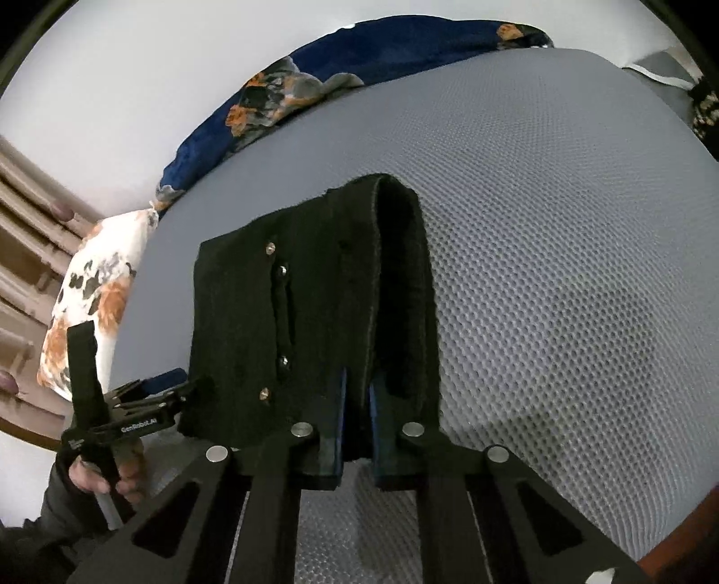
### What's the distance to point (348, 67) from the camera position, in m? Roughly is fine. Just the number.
0.34

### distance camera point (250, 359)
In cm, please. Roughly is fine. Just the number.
21

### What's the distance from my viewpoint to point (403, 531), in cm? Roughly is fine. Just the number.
13

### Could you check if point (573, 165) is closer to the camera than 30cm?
yes

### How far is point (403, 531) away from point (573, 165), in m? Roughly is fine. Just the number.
0.32

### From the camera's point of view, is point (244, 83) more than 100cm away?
no

